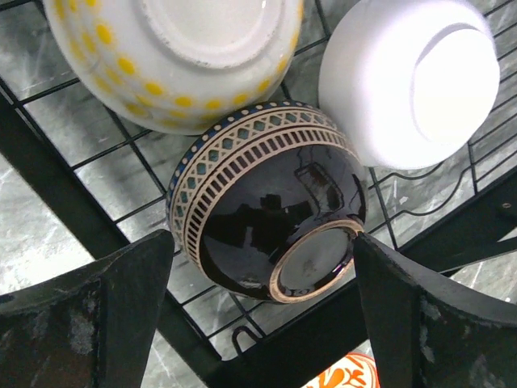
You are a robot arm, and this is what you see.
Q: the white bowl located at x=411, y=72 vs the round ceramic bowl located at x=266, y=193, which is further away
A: The white bowl is further.
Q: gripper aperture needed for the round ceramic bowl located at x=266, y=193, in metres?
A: Approximately 0.091 m.
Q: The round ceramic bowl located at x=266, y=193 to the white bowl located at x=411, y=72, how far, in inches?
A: 4.1 in or so.
